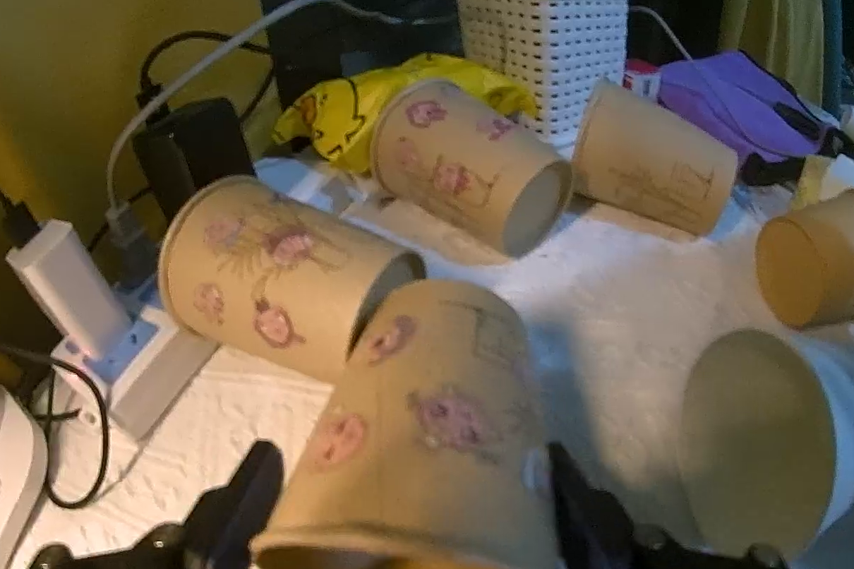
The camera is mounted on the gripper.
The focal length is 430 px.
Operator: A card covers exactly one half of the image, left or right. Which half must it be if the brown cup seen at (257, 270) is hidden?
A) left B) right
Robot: A) left
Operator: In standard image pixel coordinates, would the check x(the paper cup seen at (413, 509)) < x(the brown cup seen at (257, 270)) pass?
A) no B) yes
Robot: A) no
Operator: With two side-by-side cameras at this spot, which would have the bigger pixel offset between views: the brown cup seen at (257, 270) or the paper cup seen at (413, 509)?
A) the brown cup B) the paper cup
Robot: B) the paper cup
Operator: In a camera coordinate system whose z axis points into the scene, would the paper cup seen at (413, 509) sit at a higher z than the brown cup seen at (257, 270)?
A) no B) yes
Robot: A) no
